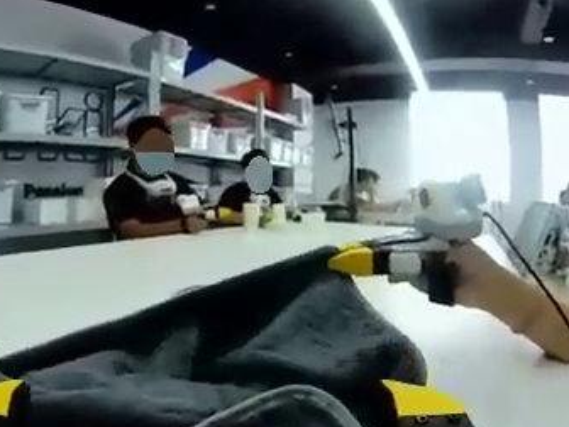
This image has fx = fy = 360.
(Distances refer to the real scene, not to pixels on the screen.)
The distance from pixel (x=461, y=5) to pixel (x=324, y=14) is 1.64 m.
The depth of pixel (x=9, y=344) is 0.30 m.
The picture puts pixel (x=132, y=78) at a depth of 2.53 m.
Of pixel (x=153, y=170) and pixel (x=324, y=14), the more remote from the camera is pixel (x=324, y=14).
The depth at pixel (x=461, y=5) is 3.22 m.
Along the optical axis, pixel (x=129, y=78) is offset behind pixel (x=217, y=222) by 0.80 m.
